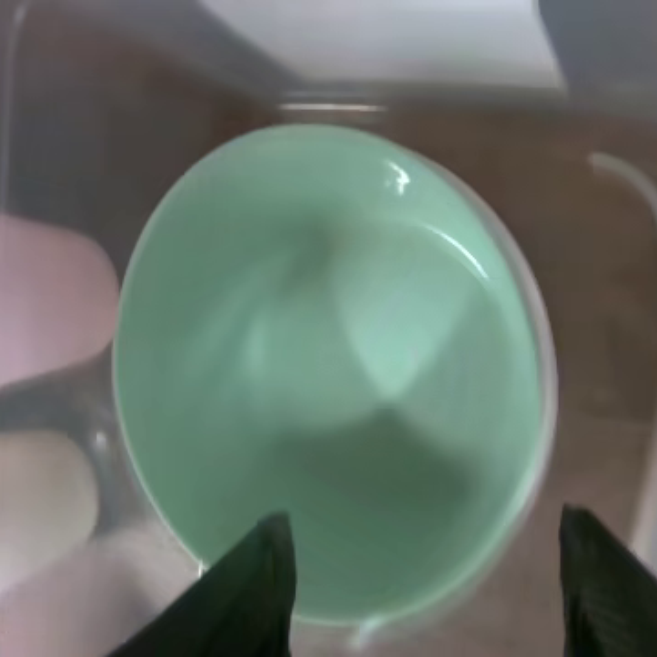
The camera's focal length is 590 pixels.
Question: Distance from the jaw tips to the green bowl @ (329,367) along the approach axis in millimeters? Number only.
Answer: 91

Question: What is the two-direction offset between the gripper axis and the white label @ (384,39) in millimeters? Number only. Positive means right and up.
Answer: [-7, 75]

Question: In order to align with the green bowl @ (329,367), should the arm translate left or right?
Answer: left

